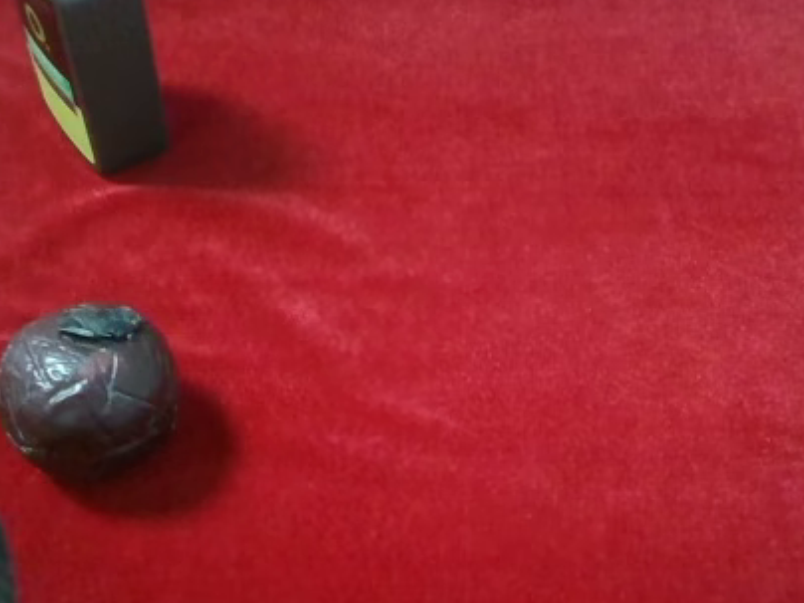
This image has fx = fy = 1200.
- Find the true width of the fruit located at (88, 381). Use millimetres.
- 56 mm, roughly.
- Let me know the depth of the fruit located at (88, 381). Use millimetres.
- 385 mm or so.
